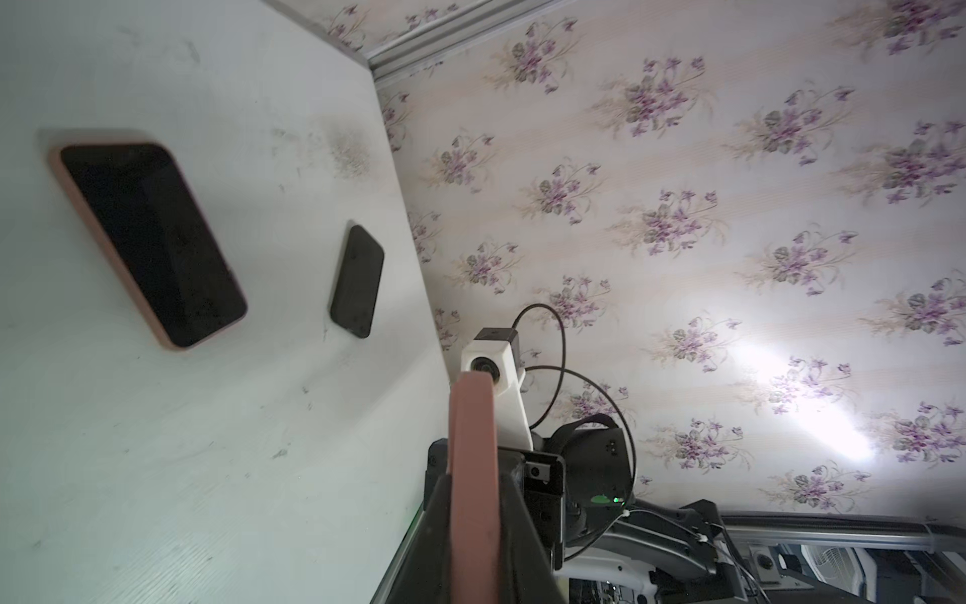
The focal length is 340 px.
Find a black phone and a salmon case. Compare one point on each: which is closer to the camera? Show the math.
Black phone: pixel (356, 283), depth: about 49.0 cm
Salmon case: pixel (150, 242), depth: about 26.3 cm
Depths: 26.3 < 49.0
Closer: salmon case
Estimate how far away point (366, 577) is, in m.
0.43
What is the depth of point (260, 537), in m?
0.32
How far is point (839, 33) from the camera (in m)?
0.53
